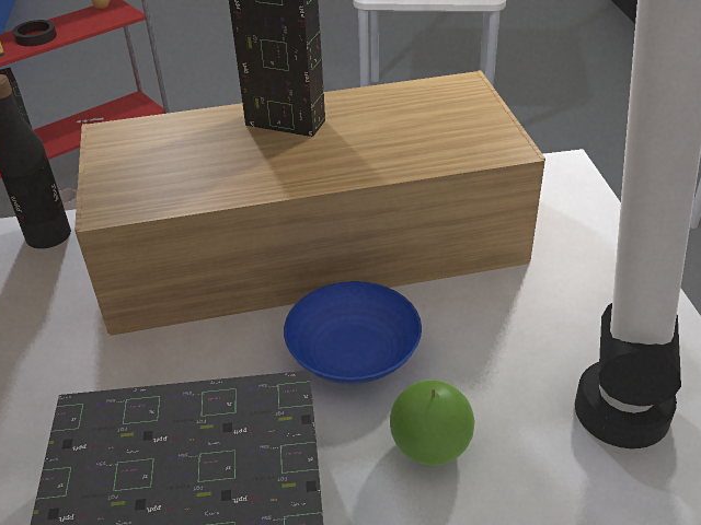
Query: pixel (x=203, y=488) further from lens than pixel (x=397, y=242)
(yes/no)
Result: no
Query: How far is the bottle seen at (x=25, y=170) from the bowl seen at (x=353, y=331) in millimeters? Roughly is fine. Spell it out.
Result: four hundred fifty-two millimetres
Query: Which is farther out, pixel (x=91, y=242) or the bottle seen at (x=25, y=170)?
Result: the bottle seen at (x=25, y=170)
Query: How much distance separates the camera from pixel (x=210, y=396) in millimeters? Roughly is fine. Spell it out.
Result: seven hundred forty-five millimetres
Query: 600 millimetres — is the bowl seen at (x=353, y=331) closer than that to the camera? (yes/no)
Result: no
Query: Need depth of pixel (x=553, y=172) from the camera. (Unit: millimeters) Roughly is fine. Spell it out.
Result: one thousand one hundred seventy-four millimetres
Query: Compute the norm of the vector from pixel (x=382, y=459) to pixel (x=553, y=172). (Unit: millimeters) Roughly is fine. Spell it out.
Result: five hundred fifty-seven millimetres
